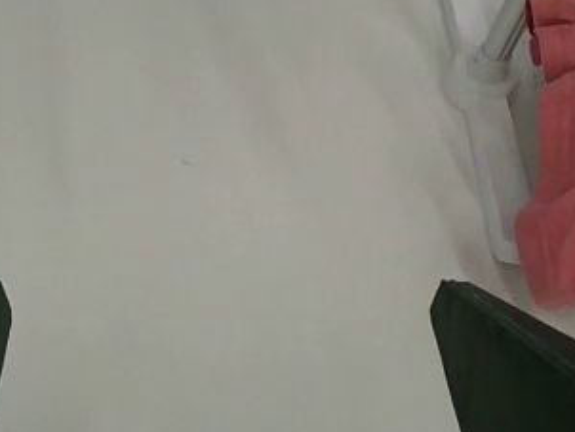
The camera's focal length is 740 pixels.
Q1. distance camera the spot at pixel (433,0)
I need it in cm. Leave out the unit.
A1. 70.8

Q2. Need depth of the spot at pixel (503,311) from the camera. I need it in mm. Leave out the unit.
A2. 125

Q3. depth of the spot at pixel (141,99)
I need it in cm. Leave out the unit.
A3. 57.1

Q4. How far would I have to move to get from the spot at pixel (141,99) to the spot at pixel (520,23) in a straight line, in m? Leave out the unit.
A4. 0.294

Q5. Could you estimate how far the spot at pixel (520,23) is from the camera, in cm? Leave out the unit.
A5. 56.9

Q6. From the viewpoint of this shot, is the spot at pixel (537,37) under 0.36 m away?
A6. no

